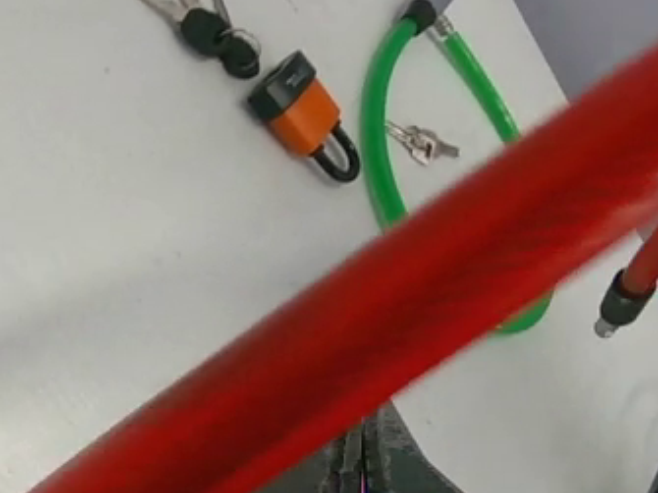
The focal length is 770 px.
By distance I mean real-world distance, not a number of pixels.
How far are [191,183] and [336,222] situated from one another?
91 millimetres

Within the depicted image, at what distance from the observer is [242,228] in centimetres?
38.0

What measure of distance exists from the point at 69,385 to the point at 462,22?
440 millimetres

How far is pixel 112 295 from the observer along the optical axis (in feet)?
1.045

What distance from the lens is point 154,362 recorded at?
31.9cm

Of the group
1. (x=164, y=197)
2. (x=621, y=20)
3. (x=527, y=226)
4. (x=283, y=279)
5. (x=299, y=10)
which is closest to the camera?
(x=527, y=226)

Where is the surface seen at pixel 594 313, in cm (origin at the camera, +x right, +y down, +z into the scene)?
(20.6, 5.2, 58.7)

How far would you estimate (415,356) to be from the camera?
0.084m

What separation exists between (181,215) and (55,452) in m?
0.124

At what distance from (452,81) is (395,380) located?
506 millimetres

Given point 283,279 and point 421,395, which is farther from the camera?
point 421,395

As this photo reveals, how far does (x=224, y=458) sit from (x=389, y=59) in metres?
0.442

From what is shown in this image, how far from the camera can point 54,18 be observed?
353mm

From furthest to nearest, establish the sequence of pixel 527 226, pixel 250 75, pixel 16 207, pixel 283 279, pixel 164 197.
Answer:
pixel 250 75, pixel 283 279, pixel 164 197, pixel 16 207, pixel 527 226

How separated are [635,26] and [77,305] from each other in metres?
0.569

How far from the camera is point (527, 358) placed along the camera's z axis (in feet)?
1.648

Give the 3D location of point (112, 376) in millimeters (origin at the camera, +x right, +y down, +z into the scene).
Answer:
(-85, 52, 305)

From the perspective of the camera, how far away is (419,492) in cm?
9.2

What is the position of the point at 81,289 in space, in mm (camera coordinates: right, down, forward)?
(-98, 18, 311)

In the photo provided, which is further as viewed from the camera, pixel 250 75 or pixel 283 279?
pixel 250 75

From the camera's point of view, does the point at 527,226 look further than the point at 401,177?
No

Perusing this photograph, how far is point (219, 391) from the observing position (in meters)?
0.089

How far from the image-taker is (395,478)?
9.7cm
